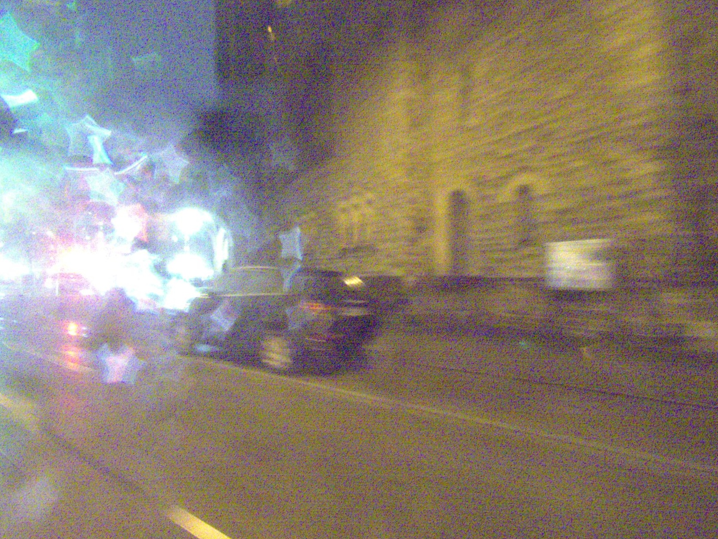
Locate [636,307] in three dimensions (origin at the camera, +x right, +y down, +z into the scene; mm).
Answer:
(5039, 679, 9021)

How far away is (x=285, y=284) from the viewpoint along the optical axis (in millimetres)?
6926

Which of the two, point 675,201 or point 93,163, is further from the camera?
point 93,163

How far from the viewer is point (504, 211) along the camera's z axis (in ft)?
39.5

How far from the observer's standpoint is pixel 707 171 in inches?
371

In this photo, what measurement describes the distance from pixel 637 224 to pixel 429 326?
4799 millimetres

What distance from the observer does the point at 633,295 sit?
9141 millimetres

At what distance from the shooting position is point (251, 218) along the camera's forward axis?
28155 millimetres

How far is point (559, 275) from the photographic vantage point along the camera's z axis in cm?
1025

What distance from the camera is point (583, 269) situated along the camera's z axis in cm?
977

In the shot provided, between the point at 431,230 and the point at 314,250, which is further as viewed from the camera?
the point at 314,250

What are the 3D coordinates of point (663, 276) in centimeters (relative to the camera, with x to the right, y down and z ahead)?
(531, 11, 872)

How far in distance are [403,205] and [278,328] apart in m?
8.22

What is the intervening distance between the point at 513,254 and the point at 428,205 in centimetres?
356

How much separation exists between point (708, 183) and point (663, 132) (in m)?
1.58

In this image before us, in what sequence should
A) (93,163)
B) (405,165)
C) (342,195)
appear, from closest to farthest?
(405,165) → (342,195) → (93,163)

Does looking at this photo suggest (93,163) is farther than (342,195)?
Yes

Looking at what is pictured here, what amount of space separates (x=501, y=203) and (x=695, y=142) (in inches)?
155

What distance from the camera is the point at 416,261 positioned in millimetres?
14317

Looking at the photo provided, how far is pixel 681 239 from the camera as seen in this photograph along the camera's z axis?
356 inches

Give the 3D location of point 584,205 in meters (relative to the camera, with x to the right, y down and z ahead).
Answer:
(4.65, -1.29, 10.10)

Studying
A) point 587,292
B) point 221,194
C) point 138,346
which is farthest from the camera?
point 221,194

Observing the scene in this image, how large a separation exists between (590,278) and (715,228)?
262cm
